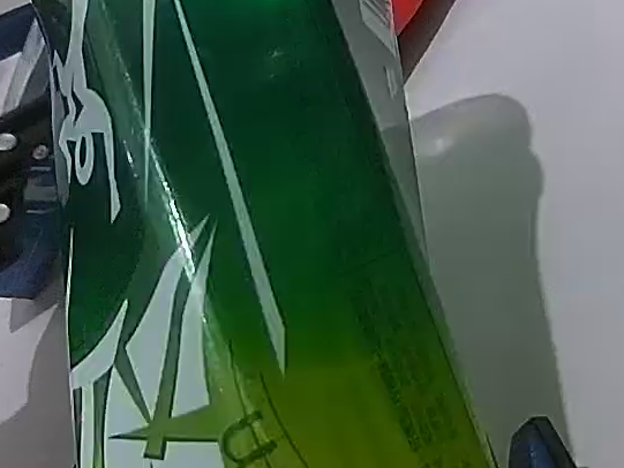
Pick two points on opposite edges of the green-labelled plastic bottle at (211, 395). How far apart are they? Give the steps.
Actual span ≈ 5.4 cm
Edge pixels: (73, 408), (460, 374)
Apparent span = √((460 − 73)² + (408 − 374)²) = 388 px
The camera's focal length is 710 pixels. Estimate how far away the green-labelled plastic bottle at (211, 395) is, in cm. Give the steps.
Distance from the camera = focal length × actual span / apparent span = 710 × 5.4 / 388 = 9.9 cm
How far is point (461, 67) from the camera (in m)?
0.207
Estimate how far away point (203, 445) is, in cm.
8.4
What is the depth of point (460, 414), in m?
0.093
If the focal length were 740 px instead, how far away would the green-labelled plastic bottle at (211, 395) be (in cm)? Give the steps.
Distance from the camera = focal length × actual span / apparent span = 740 × 5.4 / 388 = 10.3 cm
